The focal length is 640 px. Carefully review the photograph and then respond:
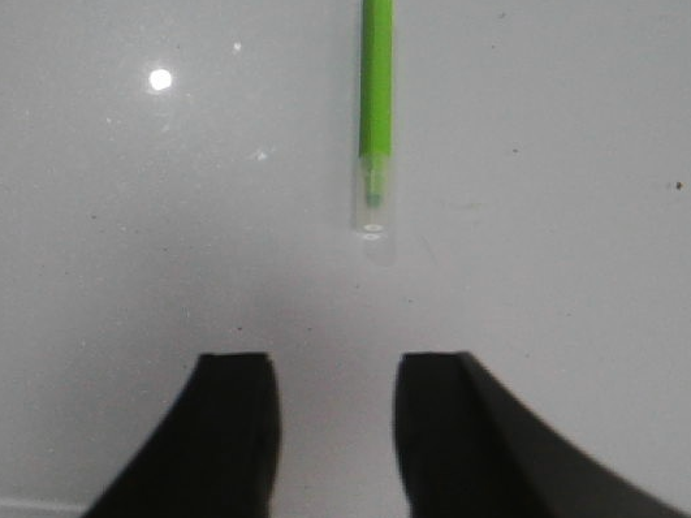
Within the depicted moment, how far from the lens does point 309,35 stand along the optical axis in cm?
34.0

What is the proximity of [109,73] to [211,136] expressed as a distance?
64 mm

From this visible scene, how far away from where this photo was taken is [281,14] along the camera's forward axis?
0.34 metres

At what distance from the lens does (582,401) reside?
0.30 metres

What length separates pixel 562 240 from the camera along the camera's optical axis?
0.32 m

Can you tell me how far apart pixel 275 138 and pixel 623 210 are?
6.97 inches

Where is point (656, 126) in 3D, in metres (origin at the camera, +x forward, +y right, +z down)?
(0.337, 0.160, -0.068)

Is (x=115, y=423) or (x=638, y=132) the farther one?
(x=638, y=132)

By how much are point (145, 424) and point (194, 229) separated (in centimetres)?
9.1

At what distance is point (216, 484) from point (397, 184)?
0.25 metres

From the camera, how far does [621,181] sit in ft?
1.08

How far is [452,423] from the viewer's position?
3.83 inches

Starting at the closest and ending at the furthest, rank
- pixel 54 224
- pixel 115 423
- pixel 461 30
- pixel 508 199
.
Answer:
pixel 115 423 < pixel 54 224 < pixel 508 199 < pixel 461 30

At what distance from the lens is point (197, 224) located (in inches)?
12.04

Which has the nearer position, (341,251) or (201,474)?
(201,474)

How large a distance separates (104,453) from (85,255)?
89mm

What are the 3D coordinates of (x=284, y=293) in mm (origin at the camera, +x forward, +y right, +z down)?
(300, -29, 16)

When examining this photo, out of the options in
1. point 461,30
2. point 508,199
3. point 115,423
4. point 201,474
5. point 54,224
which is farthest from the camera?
point 461,30

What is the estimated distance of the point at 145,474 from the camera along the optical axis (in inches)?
3.29

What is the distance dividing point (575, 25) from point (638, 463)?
22.5 cm

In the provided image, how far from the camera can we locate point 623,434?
294 millimetres

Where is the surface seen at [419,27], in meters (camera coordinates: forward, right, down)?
(0.346, 0.040, -0.126)

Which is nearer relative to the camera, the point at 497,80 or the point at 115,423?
the point at 115,423
